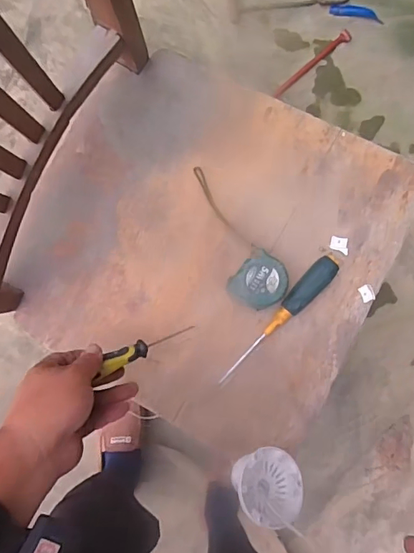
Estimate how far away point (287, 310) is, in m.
0.578
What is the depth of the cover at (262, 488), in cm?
54.0
